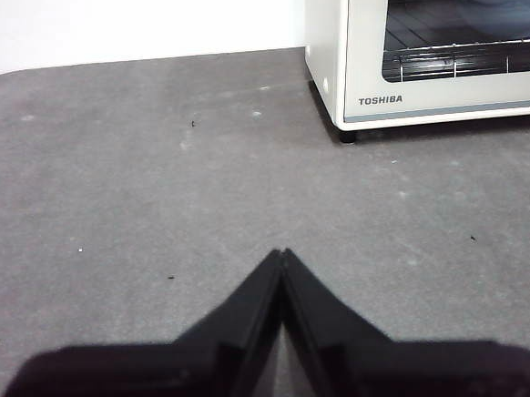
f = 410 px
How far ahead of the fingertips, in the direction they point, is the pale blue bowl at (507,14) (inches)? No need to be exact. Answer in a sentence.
The gripper's remaining advance to be level with the pale blue bowl at (507,14) is 11 inches.
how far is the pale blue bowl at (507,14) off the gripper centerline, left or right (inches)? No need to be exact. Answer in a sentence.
The lateral offset of the pale blue bowl at (507,14) from the gripper fingertips is 8 inches to the right.
